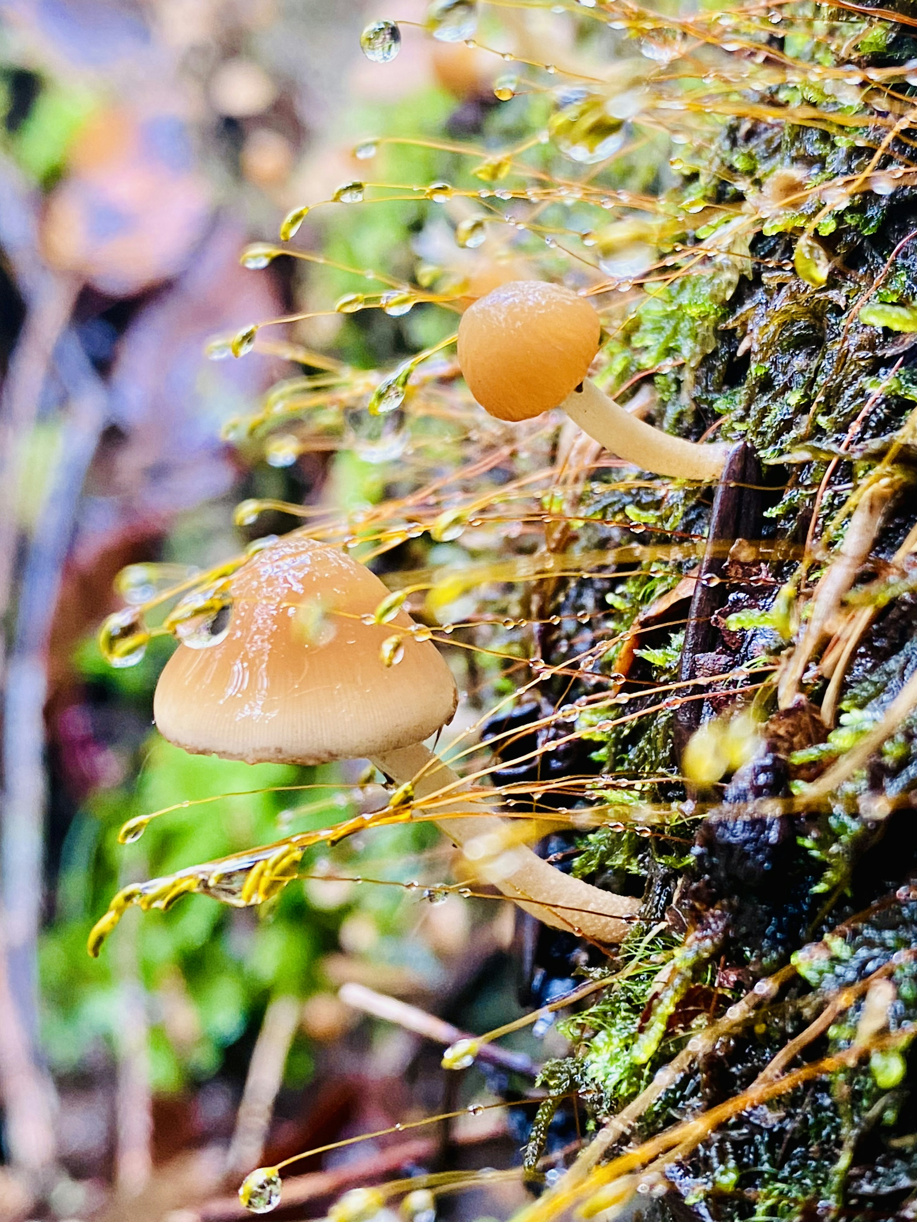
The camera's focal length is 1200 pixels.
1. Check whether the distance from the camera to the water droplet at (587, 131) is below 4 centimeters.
No
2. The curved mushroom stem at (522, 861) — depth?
Around 6.8 centimeters
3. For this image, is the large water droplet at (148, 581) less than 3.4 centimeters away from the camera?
No
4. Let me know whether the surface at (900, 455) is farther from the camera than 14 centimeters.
No
